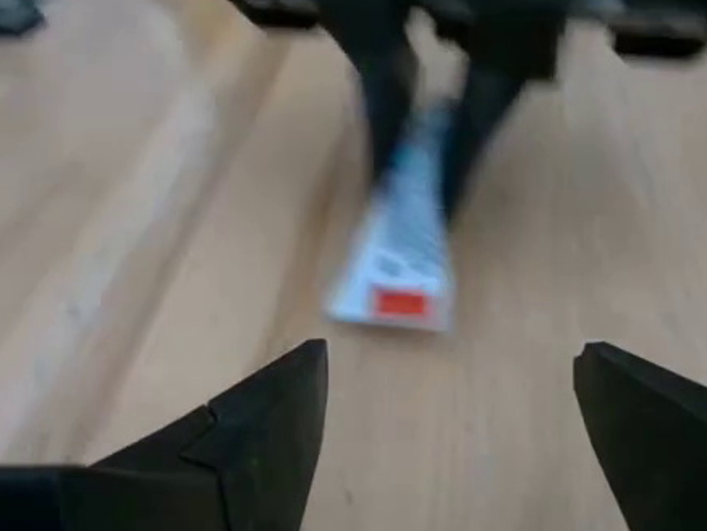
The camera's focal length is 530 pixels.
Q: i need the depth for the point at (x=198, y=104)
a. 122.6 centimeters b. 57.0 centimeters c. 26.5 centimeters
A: c. 26.5 centimeters
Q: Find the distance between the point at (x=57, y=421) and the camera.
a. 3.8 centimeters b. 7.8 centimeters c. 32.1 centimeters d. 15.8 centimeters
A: d. 15.8 centimeters
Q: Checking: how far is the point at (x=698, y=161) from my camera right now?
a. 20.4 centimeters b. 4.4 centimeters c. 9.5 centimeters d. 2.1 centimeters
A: a. 20.4 centimeters
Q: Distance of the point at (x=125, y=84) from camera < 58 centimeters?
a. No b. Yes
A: b. Yes
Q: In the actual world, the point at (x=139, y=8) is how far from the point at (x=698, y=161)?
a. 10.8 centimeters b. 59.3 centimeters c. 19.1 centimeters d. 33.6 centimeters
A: d. 33.6 centimeters
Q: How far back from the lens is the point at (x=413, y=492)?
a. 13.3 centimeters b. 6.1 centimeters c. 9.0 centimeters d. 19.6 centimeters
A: a. 13.3 centimeters
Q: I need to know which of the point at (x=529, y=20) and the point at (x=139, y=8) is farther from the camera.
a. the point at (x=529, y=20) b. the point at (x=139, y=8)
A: b. the point at (x=139, y=8)
